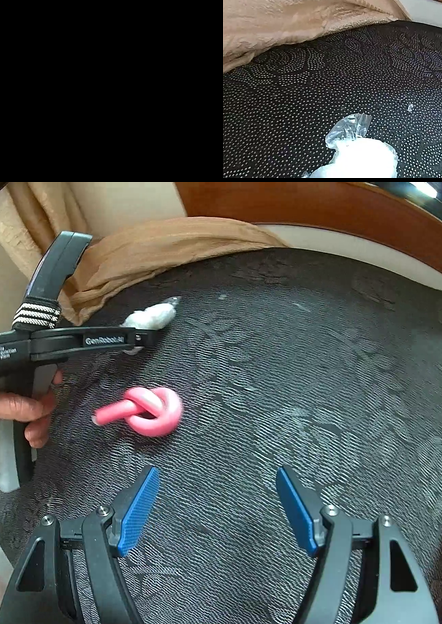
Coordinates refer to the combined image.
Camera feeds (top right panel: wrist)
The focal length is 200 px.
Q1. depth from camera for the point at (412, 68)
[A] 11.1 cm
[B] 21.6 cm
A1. [B] 21.6 cm

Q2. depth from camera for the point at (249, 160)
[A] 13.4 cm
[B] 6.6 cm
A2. [A] 13.4 cm

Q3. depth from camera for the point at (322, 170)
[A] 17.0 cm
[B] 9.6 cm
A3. [B] 9.6 cm

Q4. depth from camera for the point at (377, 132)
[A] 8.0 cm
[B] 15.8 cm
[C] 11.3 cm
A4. [B] 15.8 cm

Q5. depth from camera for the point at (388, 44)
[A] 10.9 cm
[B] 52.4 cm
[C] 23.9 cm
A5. [C] 23.9 cm

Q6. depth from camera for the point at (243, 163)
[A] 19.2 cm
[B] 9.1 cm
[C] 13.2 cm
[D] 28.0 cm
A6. [C] 13.2 cm

